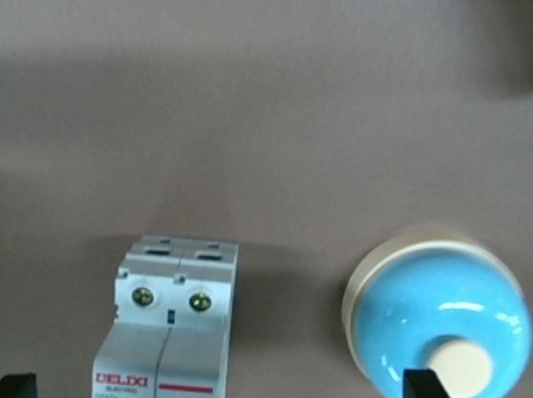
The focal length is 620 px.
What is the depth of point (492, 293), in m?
0.199
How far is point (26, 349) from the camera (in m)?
0.242
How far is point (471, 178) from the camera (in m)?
0.222
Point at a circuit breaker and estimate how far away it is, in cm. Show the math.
Position in the image: (164, 373)
Opposite edges: (93, 372), (226, 383)
Size in pixels = √((226 - 93)² + (383 - 372)²) = 133 px
Actual size ≈ 3.7 cm
Depth = focal length × actual size / size in pixels = 620 × 3.7 / 133 = 17.2 cm
